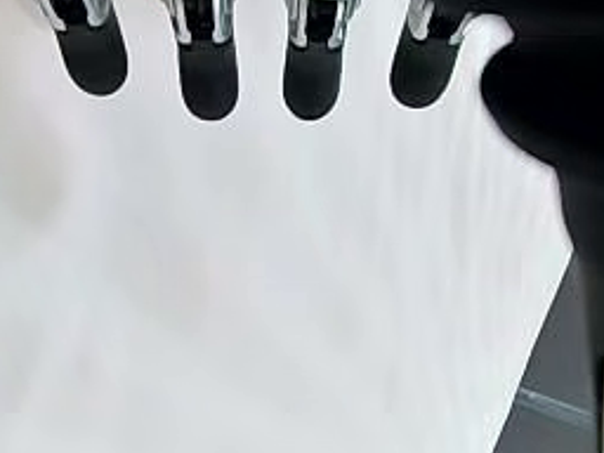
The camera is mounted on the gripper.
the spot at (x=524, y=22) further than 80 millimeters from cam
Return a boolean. False
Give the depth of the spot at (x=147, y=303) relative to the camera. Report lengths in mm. 305 millimeters.
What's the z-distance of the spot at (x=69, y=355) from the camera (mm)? 272 millimeters.
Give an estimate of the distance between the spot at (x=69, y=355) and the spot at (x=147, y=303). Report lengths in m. 0.043 meters.
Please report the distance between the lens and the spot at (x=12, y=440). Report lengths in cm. 25.8 centimeters.
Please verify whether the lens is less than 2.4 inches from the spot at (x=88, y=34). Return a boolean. False
